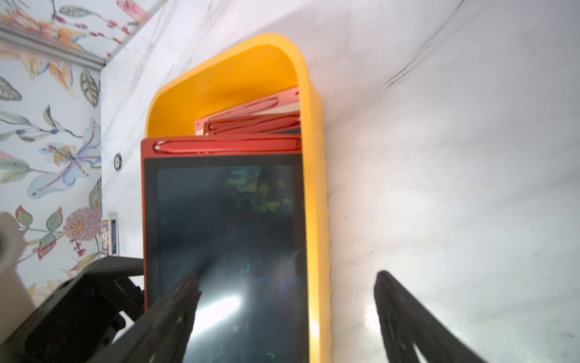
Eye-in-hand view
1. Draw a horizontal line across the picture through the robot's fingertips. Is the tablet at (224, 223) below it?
No.
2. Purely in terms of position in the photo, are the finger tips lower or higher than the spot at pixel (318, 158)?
The finger tips are lower in the photo.
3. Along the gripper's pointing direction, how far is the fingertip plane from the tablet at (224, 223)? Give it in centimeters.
Estimated 6.2 centimeters.
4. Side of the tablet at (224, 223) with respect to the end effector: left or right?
Looks like left.
